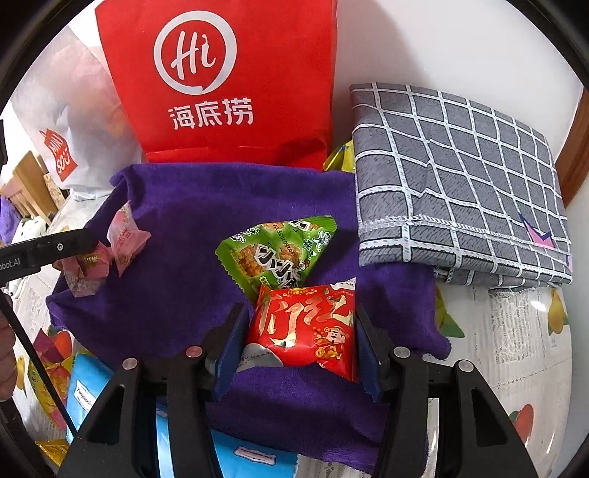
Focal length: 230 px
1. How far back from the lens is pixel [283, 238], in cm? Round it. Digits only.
14
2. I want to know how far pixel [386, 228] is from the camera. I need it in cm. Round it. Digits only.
14
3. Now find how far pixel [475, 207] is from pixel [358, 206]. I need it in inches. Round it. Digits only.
4
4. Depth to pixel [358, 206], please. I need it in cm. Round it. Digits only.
16
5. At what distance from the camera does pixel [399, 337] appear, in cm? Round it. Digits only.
12
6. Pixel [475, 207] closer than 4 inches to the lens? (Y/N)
N
